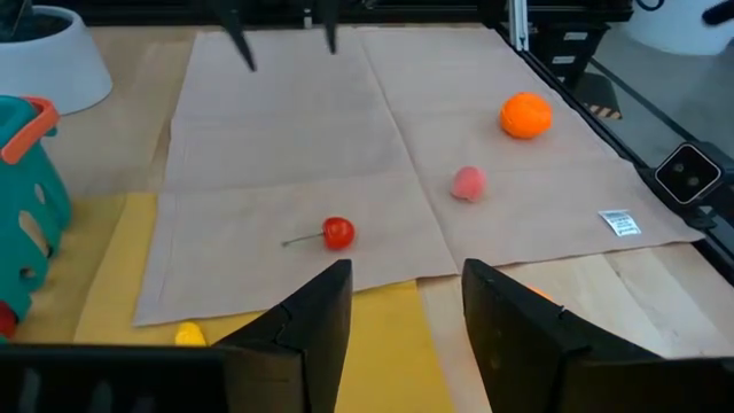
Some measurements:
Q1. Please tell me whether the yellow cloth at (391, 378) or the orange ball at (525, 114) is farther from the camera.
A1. The orange ball.

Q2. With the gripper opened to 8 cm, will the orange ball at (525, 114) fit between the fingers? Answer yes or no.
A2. Yes.

